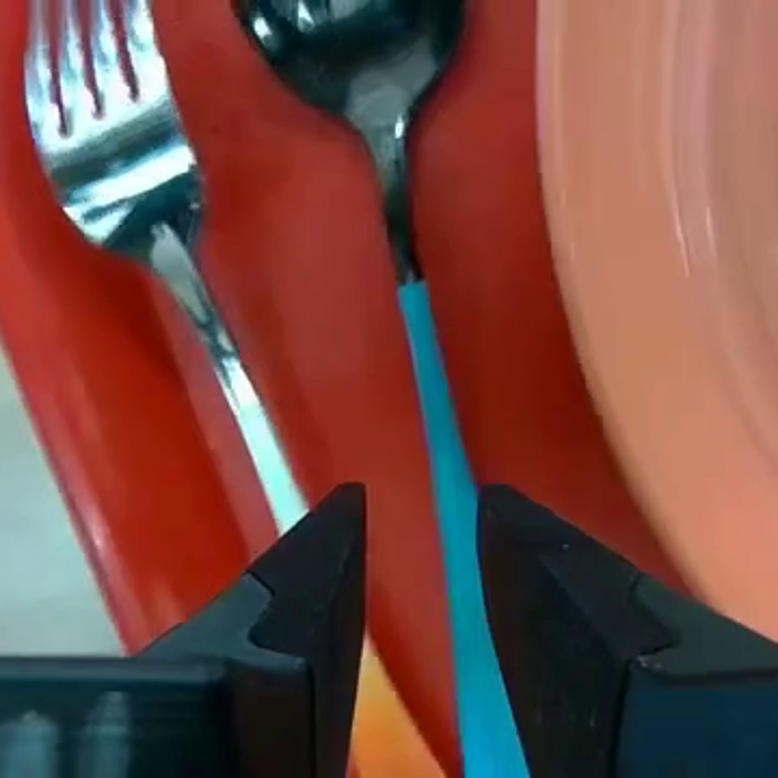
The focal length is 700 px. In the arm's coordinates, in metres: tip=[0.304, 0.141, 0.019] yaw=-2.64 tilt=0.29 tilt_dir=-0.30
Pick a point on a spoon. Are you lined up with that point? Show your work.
Spoon: pixel (394, 197)
Spot straight below the gripper: (447, 473)
Offset right in the image ≈ -0.010 m
Offset up in the image ≈ 0.052 m
Image right, in the arm's axes = (cos(yaw), sin(yaw)) = (cos(-2.64), sin(-2.64)) = (-0.877, -0.481)
Image up, in the arm's axes = (-sin(yaw), cos(yaw)) = (0.481, -0.877)
Move = offset right · image right + offset up · image up = -0.010 · (-0.877, -0.481) + 0.052 · (0.481, -0.877) = (0.034, -0.041) m
Target = tip + move = (0.304, 0.141) + (0.034, -0.041) = (0.338, 0.100) m
Length of the move = √(0.034² + (-0.041)²) = 0.053 m
Lined up (within 0.02 m)? 0.053 ≥ 0.02, so no
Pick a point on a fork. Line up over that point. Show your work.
Fork: pixel (128, 173)
Spot straight below the gripper: (447, 473)
Offset right in the image ≈ -0.054 m
Offset up in the image ≈ 0.056 m
Image right, in the arm's axes = (cos(yaw), sin(yaw)) = (cos(-2.64), sin(-2.64)) = (-0.877, -0.481)
Image up, in the arm's axes = (-sin(yaw), cos(yaw)) = (0.481, -0.877)
Move = offset right · image right + offset up · image up = -0.054 · (-0.877, -0.481) + 0.056 · (0.481, -0.877) = (0.074, -0.023) m
Target = tip + move = (0.304, 0.141) + (0.074, -0.023) = (0.378, 0.118) m
Length of the move = √(0.074² + (-0.023)²) = 0.077 m
Lined up to begin with (within 0.02 m)? 0.077 ≥ 0.02, so no
